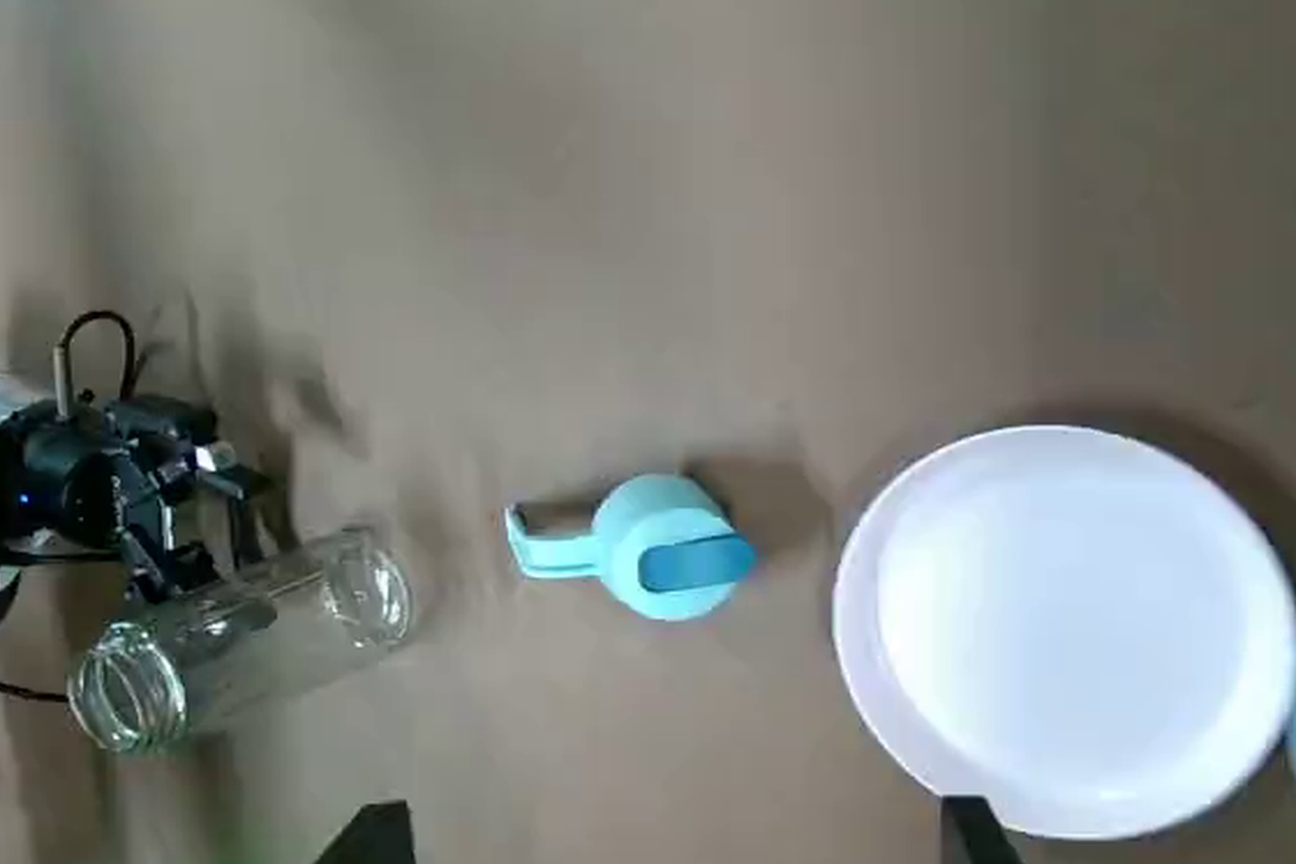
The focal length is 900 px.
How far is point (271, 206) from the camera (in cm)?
52.2
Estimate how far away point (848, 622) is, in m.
0.414
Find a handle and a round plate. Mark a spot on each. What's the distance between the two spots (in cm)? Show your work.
Handle: at (548, 557), depth: about 42.5 cm
Round plate: at (1066, 622), depth: about 38.5 cm
Gap in the image plane: about 23.2 cm
Depth gap = 42.5 - 38.5 = 4.0 cm
Total distance = sqrt(gap in the image plane^2 + depth gap^2) = sqrt(23.2^2 + 4.0^2) = 23.5 cm
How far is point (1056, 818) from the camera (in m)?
0.398
